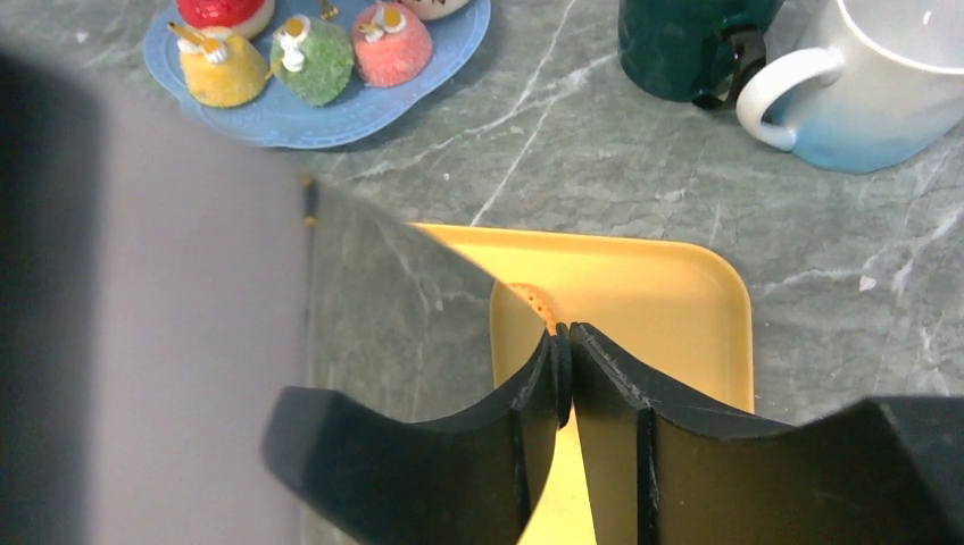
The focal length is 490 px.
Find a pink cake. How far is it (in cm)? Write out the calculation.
Position in the image: (390, 33)
Opposite edges: (355, 50), (430, 37)
Apparent size = √((430 − 355)² + (50 − 37)²) = 76 px
Physical size ≈ 5.0 cm
Depth = focal length × physical size / apparent size = 490 × 5.0 / 76 = 32.2 cm
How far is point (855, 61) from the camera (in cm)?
21.3
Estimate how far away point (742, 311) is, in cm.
25.1
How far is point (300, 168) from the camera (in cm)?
33.1
